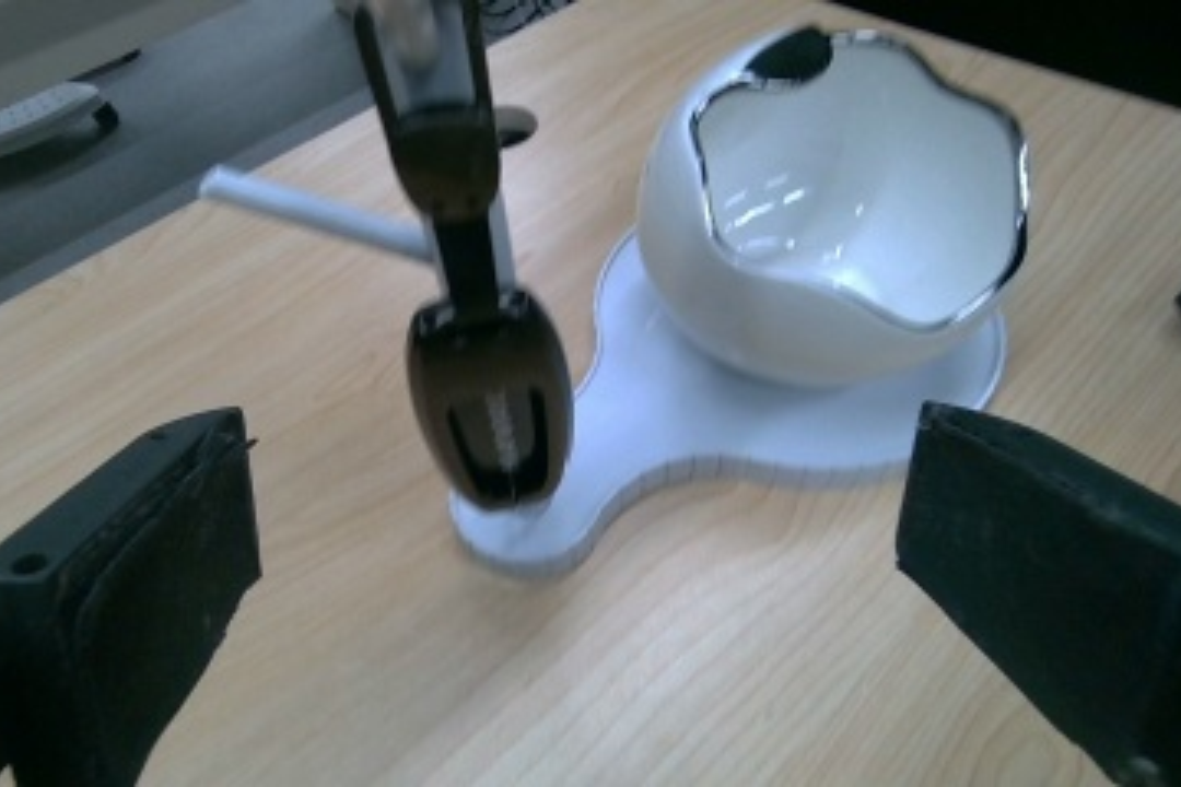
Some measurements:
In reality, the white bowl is 121 millimeters wide.
